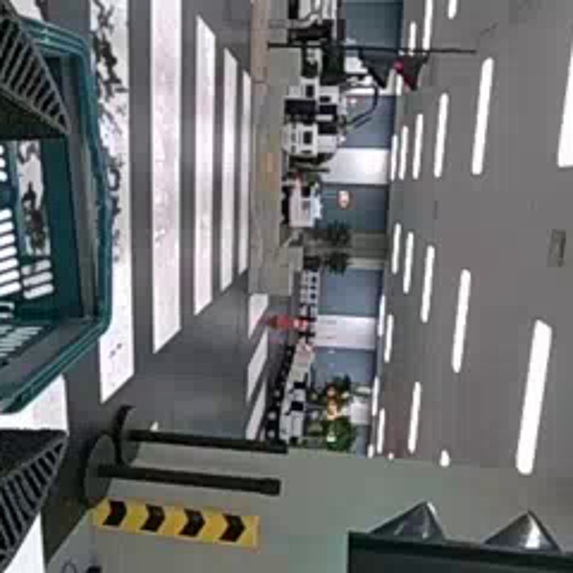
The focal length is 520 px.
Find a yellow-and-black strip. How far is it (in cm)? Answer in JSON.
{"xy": [201, 526], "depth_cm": 236.2}
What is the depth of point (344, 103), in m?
10.628
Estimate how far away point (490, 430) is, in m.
4.917
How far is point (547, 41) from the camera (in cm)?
418.2
